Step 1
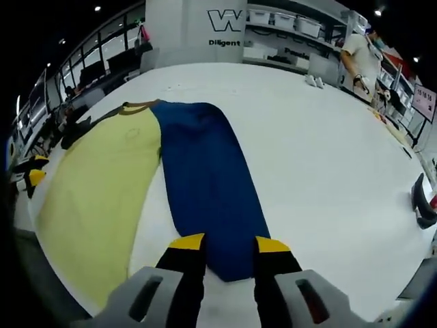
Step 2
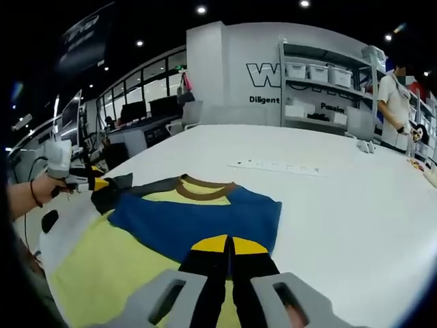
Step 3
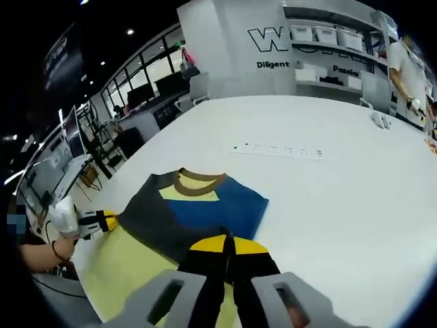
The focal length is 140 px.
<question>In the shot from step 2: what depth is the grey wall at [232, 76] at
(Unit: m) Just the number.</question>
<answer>2.154</answer>
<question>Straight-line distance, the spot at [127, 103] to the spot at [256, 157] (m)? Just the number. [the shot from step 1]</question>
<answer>0.400</answer>
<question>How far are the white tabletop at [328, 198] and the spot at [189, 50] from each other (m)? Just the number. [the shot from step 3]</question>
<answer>2.750</answer>
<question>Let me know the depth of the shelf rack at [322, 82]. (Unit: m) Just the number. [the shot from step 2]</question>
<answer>1.309</answer>
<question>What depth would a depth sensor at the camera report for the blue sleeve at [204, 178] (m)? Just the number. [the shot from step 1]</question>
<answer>0.172</answer>
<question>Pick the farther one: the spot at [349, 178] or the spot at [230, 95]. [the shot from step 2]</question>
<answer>spot at [230, 95]</answer>
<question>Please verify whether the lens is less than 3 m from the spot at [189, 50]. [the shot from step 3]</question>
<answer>Yes</answer>
